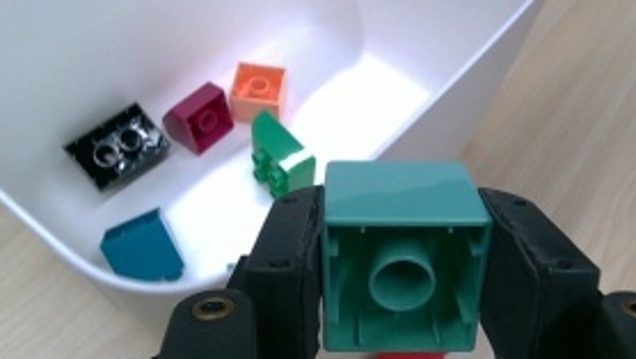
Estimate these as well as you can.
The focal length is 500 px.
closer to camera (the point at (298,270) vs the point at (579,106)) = the point at (298,270)
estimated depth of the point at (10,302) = 270 mm
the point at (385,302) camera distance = 83 mm
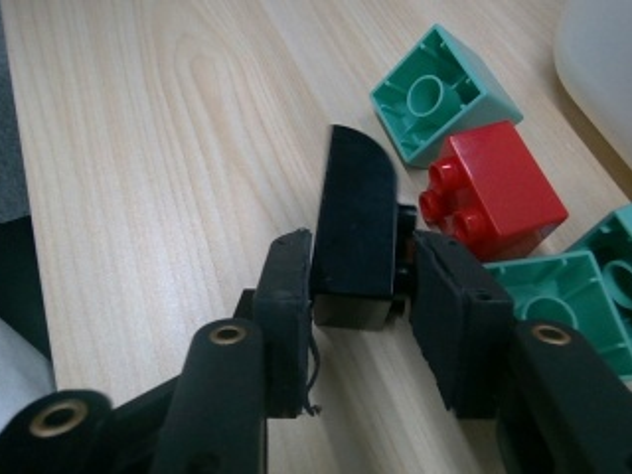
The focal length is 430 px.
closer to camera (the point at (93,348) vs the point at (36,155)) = the point at (93,348)
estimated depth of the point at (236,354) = 64 mm
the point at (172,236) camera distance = 139 mm
